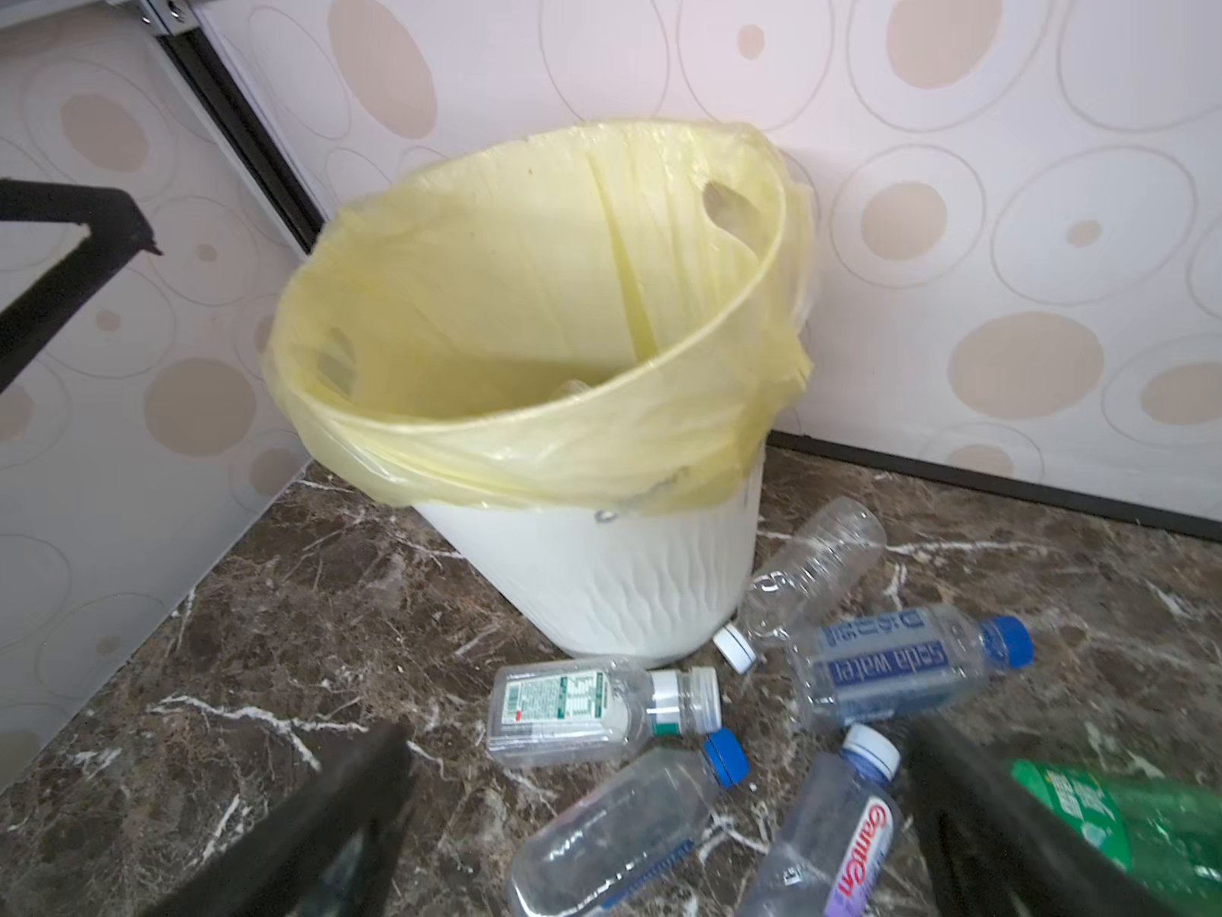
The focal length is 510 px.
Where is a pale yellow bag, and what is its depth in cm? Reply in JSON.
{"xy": [538, 319], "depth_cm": 43.0}
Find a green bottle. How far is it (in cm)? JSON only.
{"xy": [1165, 829], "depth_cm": 26.5}
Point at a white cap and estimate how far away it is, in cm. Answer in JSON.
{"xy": [864, 740], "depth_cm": 32.8}
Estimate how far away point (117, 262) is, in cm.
17.5
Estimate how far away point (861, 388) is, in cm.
50.0
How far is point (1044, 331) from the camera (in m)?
0.394
